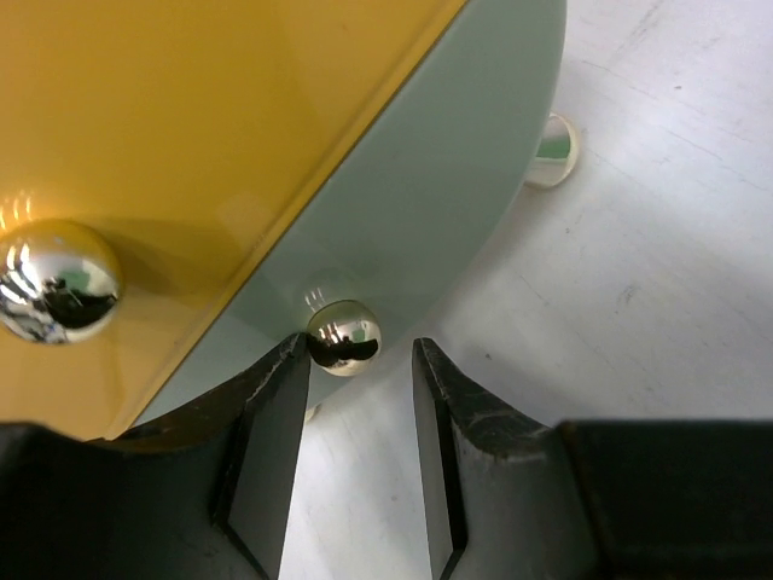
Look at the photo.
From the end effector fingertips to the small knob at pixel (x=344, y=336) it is 0.021 m.
